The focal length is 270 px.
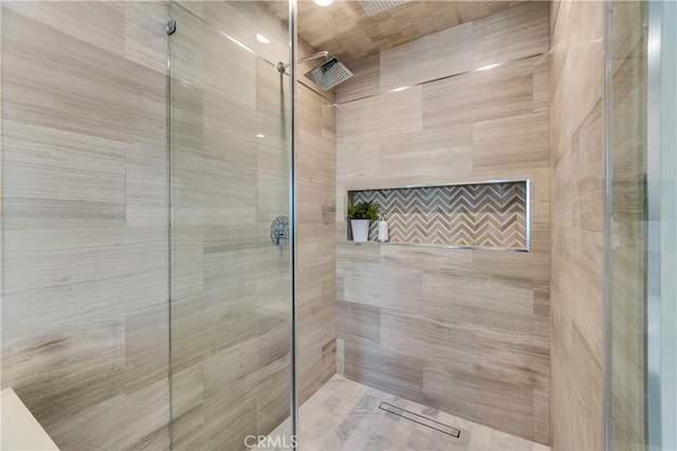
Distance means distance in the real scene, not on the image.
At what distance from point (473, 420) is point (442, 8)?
2316mm

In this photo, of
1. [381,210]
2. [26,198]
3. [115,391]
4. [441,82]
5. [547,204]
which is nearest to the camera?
[26,198]

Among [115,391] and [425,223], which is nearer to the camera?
[115,391]

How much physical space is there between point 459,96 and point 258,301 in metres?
1.58

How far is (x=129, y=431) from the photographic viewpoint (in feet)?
2.94

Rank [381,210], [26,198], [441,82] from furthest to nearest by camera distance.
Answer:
1. [381,210]
2. [441,82]
3. [26,198]

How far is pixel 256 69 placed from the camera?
1094mm

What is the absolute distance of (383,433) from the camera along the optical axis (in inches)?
59.1

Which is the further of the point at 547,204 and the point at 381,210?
the point at 381,210

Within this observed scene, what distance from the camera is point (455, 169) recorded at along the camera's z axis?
5.36 ft

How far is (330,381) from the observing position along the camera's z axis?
1.97 metres

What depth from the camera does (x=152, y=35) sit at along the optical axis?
0.96 metres

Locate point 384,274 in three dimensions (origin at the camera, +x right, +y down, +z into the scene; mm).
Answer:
(312, 333, 1852)

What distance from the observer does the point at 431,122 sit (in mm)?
1698

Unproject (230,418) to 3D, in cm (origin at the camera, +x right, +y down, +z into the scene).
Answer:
(-44, 79, 111)

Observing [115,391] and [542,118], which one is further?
[542,118]

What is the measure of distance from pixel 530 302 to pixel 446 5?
164cm

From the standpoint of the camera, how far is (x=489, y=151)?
1542mm

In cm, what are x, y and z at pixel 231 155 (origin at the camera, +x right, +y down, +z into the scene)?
(-42, -28, 107)

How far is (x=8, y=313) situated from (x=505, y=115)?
210 cm

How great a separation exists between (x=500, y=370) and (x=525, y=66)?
1.65 meters

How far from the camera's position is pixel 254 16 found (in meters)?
1.08

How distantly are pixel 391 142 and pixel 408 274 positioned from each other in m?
0.88
